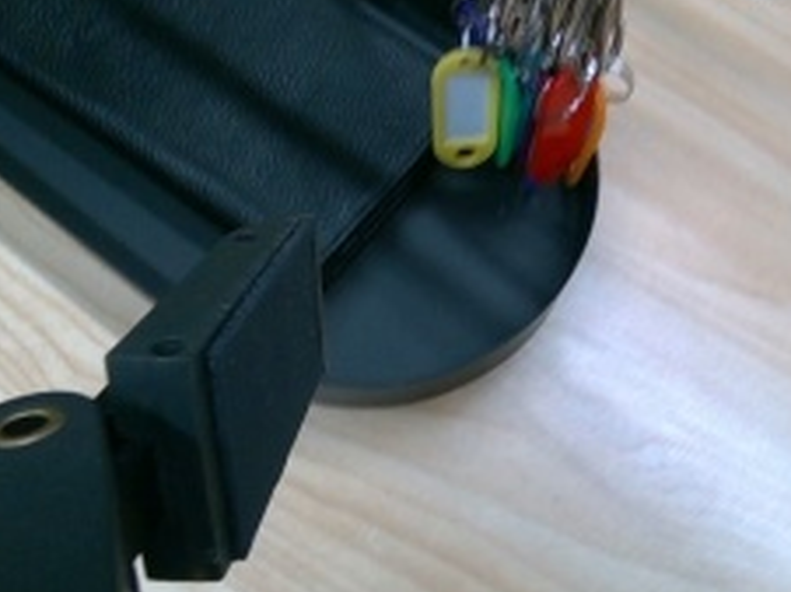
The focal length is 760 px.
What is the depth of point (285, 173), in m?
0.249
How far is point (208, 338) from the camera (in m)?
0.071
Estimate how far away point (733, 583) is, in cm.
23.4
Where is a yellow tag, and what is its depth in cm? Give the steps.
Pixel: (463, 78)
Edge pixels: (432, 108), (498, 108)
Apparent span = 498 - 432 = 66 px
Physical span ~ 2.2 cm
Distance from the camera = focal length * physical span / apparent span = 760 * 2.2 / 66 = 25.3 cm
